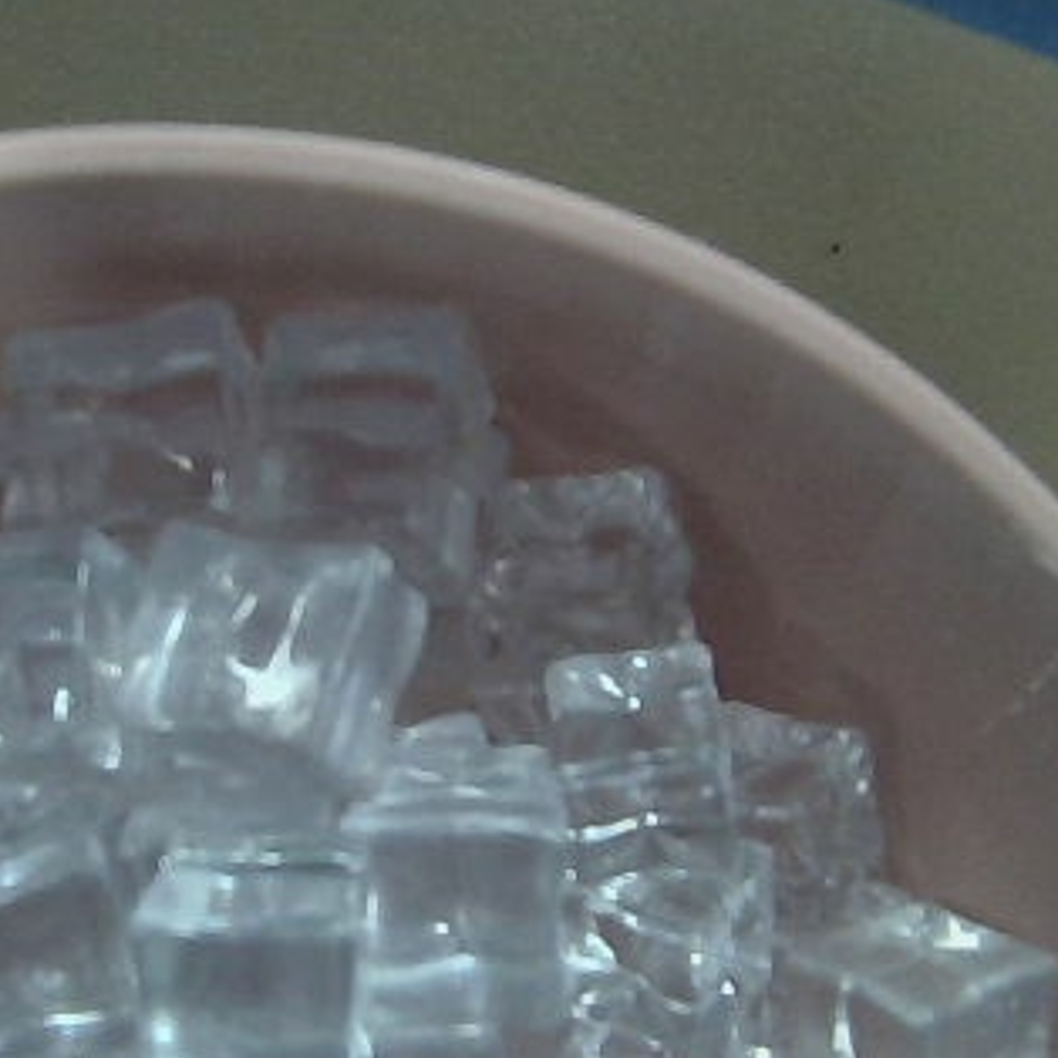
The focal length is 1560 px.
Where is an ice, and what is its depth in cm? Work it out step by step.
Location: (264, 645)
Endpoints: (133, 629), (409, 673)
Apparent span = √((409 − 133)² + (673 − 629)²) = 279 px
Real span ≈ 2.8 cm
Depth = focal length × real span / apparent span = 1560 × 2.8 / 279 = 15.7 cm
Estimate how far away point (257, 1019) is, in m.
0.153
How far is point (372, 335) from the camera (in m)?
0.151
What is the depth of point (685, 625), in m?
0.170
